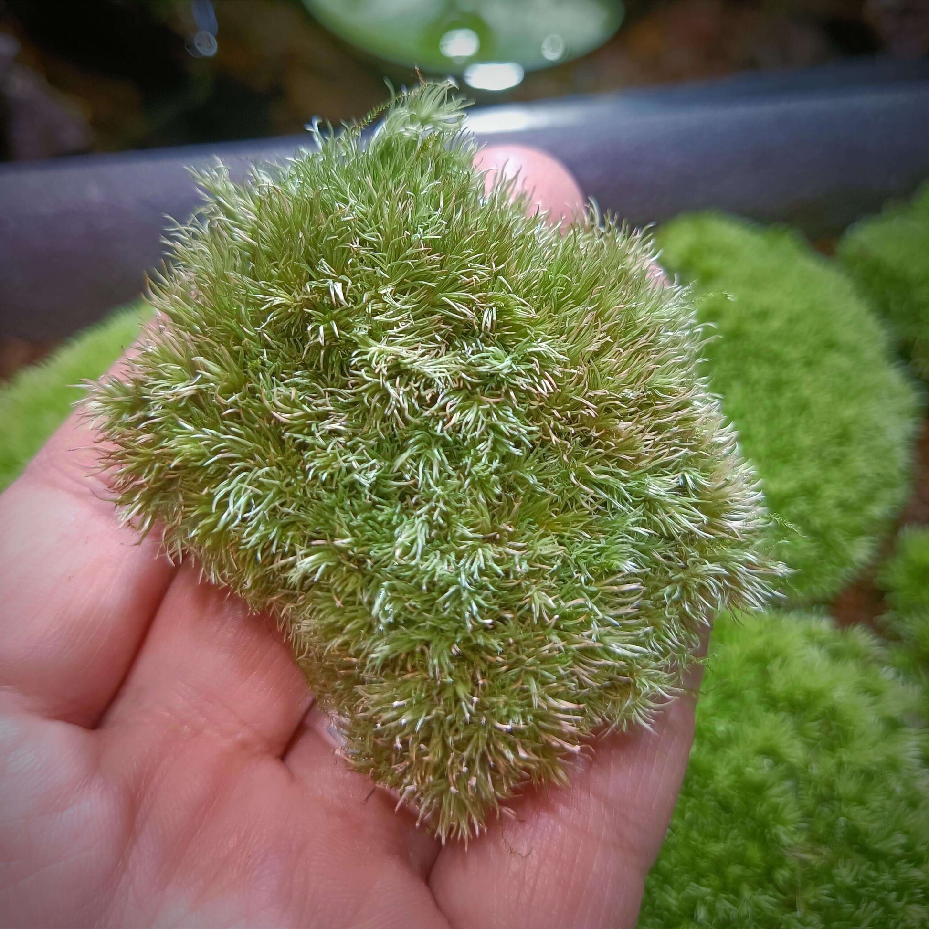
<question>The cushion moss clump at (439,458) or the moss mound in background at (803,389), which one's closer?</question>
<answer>The cushion moss clump</answer>
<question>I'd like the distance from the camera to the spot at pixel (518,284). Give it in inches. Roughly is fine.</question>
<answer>4 inches</answer>
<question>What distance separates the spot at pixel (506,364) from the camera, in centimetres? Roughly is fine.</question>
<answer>9 centimetres</answer>
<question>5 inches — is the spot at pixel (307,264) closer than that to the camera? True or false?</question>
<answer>True</answer>
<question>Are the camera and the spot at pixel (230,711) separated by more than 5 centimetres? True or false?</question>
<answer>True</answer>
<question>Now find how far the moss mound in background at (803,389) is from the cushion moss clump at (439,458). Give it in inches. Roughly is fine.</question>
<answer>3 inches</answer>
